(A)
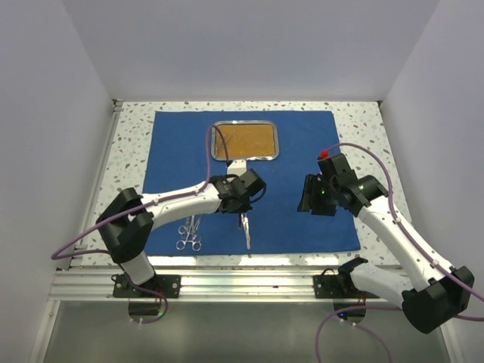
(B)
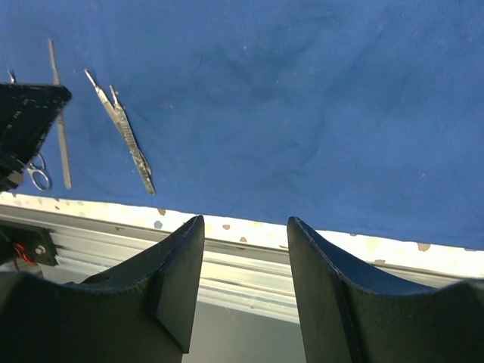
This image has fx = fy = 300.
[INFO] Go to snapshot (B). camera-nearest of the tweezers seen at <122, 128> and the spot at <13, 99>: the spot at <13, 99>
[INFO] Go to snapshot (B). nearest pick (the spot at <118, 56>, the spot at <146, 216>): the spot at <118, 56>
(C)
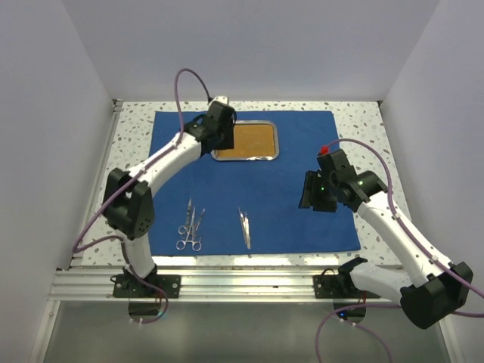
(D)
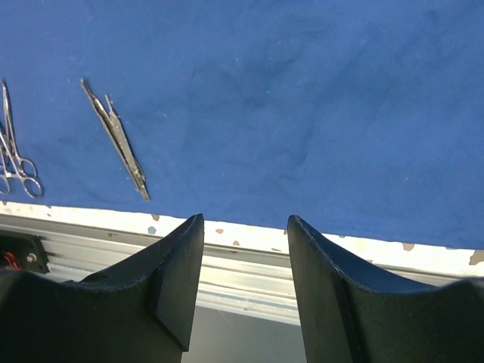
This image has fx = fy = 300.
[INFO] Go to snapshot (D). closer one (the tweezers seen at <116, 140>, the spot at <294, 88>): the spot at <294, 88>
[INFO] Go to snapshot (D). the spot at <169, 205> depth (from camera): 34.3 centimetres
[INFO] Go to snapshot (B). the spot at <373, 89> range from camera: 22.2 centimetres
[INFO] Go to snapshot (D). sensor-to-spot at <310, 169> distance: 27.6 centimetres
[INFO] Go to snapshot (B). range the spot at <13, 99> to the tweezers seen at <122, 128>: 10.9 centimetres
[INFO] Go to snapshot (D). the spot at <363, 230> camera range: 28.4 centimetres
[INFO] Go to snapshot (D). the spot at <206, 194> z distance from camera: 32.1 centimetres
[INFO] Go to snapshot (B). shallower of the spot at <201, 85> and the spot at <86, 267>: the spot at <201, 85>
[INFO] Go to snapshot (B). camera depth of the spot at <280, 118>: 25.5 centimetres
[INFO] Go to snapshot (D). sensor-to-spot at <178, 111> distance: 28.3 centimetres
